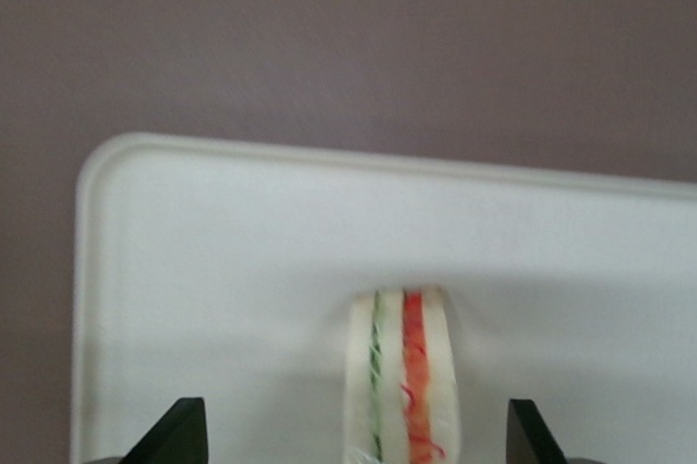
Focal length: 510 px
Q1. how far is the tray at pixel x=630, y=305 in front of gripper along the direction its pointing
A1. roughly 113 mm

